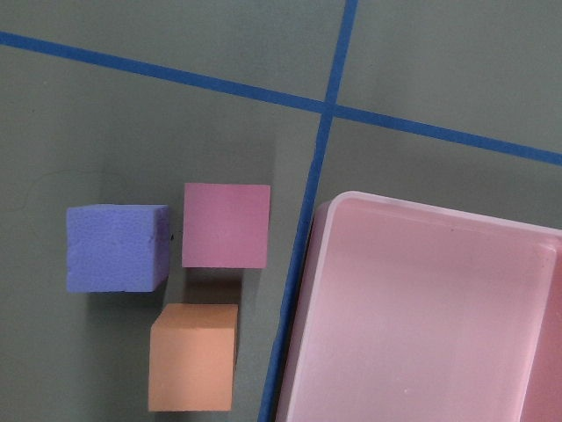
<question>Distance of the spot at <515, 318> from the lens? Roughly is fine.</question>
<answer>Roughly 36 centimetres.</answer>
<question>Identify whichever of the spot at <187, 201> and the spot at <193, 285> lies farther from the camera.</question>
<answer>The spot at <193, 285>.</answer>
<question>Quick one: depth of the spot at <363, 52>? Roughly is fine.</question>
<answer>Roughly 34 centimetres.</answer>
<question>distance from the spot at <526, 18> to the spot at <187, 201>? Roughly is fine.</question>
<answer>Roughly 33 centimetres.</answer>
<question>Guess how far the spot at <22, 208> is from the lens. Roughly is fine.</question>
<answer>Roughly 33 centimetres.</answer>
<question>how far away is the spot at <454, 230> from the camera in this shot
Roughly is fine.</question>
<answer>Roughly 35 centimetres.</answer>
<question>What distance is there between the spot at <22, 208> and the spot at <515, 318>? Roughly is fine.</question>
<answer>Roughly 43 centimetres.</answer>
<question>Tell me the distance between the camera and the spot at <526, 18>. Roughly is fine.</question>
<answer>Roughly 35 centimetres.</answer>
